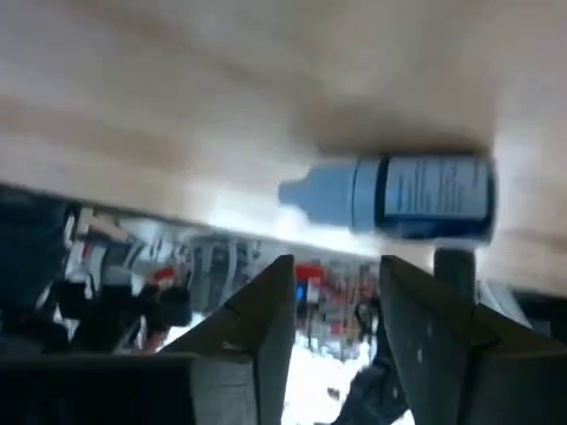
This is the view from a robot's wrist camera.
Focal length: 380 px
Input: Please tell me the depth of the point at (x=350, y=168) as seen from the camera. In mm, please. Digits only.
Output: 87
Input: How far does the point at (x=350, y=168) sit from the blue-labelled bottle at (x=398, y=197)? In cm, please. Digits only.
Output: 1.4
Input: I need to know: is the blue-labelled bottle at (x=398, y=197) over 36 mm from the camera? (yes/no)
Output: Yes.
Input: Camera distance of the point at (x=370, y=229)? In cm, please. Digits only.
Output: 8.4
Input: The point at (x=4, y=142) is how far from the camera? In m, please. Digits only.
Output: 0.111
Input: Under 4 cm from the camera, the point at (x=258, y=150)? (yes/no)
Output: No.
